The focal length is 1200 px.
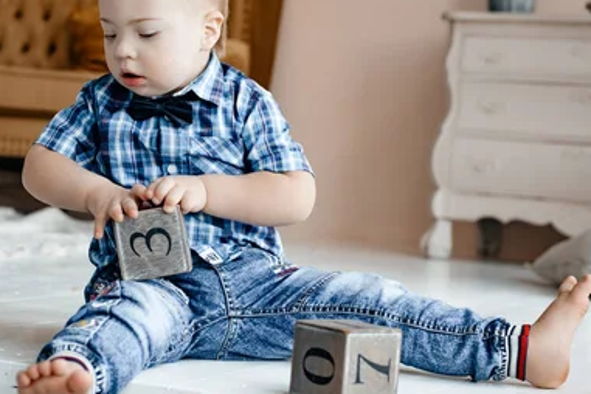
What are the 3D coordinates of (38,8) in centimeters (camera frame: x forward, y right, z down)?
(479, -104, -76)

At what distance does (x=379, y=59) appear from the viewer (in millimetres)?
4441

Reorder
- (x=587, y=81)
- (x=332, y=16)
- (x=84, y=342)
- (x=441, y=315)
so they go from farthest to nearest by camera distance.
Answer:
(x=332, y=16), (x=587, y=81), (x=441, y=315), (x=84, y=342)

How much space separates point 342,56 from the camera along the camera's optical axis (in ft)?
14.8

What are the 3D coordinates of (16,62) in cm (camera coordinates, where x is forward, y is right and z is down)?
(477, -113, -54)

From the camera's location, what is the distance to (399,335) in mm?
1268

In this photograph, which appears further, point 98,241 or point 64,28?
point 64,28

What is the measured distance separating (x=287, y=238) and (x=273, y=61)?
691 millimetres

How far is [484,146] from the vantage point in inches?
146

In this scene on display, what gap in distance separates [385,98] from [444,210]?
2.58ft

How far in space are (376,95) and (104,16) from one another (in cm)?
308

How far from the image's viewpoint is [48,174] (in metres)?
1.49

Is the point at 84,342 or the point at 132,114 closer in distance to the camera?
the point at 84,342

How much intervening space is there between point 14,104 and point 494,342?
2.84 metres

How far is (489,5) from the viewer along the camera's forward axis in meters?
3.87

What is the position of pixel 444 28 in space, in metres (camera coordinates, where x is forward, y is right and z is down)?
(4.31, 0.53, -0.60)

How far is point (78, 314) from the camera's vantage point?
4.33 ft

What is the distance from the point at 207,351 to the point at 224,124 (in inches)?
11.3

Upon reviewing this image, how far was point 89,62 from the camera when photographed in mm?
4279

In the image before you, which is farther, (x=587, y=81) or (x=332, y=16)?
(x=332, y=16)

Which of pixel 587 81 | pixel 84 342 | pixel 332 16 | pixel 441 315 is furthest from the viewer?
pixel 332 16

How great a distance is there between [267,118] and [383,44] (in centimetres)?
295

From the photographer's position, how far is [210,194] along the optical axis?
4.69ft
